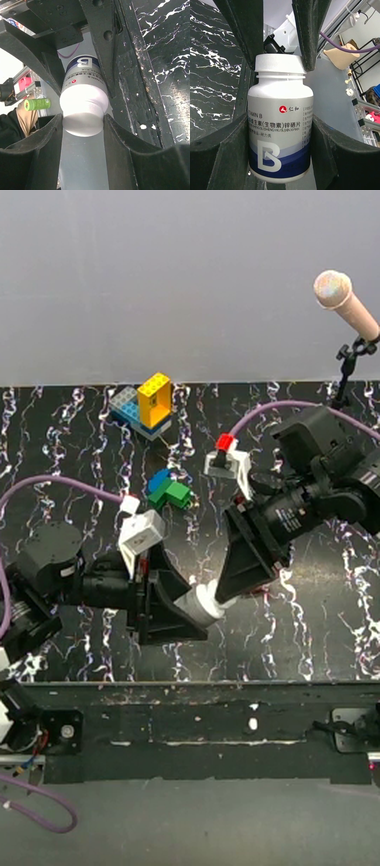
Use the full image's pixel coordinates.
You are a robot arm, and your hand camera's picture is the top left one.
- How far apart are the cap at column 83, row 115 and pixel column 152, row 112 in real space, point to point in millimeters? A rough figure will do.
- 331 millimetres
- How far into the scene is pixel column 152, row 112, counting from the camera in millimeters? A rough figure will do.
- 419 millimetres
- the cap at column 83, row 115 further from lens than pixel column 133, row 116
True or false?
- false
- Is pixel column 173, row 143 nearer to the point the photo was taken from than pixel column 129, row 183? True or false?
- false
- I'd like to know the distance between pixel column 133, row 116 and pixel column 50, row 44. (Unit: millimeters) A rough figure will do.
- 339 millimetres
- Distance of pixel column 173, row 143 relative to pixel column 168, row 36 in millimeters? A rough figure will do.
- 258 millimetres
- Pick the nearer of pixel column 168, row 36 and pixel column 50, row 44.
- pixel column 50, row 44
